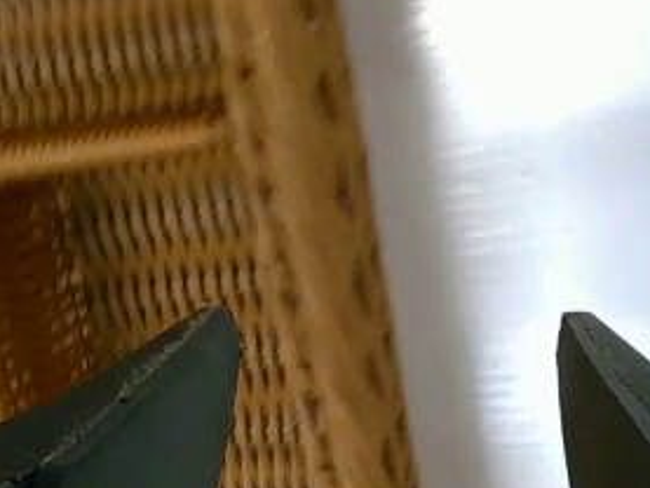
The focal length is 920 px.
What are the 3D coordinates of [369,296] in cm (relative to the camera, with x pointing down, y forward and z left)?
(1.4, 25.4, -1.3)

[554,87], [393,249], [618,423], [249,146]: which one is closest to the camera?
[618,423]

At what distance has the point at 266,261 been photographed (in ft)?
0.702

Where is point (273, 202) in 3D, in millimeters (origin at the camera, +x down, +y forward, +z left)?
(-9, 210, 11)

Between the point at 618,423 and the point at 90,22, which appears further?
the point at 90,22

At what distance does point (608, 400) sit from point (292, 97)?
0.122m

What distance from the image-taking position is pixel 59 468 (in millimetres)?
87

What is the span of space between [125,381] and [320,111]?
130 mm

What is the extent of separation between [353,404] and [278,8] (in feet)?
0.313

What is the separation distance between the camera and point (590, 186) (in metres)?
0.245

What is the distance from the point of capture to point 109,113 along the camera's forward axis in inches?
10.92

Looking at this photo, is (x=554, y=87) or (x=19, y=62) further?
(x=19, y=62)

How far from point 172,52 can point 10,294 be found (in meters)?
0.080

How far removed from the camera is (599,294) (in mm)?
253

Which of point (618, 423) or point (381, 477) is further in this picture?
point (381, 477)

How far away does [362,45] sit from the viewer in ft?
0.832

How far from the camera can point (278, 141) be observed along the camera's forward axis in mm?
203

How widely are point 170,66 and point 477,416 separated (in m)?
0.136

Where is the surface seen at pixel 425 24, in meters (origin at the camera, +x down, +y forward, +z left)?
(-0.059, 0.246, -0.027)

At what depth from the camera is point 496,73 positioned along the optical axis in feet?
0.800

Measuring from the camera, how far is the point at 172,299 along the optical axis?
0.949 ft

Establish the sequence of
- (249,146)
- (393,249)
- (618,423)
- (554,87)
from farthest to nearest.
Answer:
(393,249)
(554,87)
(249,146)
(618,423)

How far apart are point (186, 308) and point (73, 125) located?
66 mm
